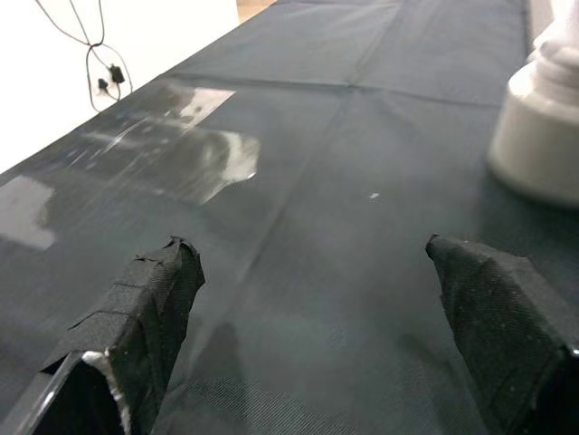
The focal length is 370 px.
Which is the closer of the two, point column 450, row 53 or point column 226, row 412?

point column 226, row 412

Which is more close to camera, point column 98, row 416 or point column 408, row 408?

point column 98, row 416

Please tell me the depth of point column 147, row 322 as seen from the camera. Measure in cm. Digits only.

7.0

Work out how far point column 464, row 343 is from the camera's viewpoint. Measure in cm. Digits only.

8.6

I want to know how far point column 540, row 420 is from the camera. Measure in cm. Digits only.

6.4

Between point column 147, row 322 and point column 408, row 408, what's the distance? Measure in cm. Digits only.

8.1

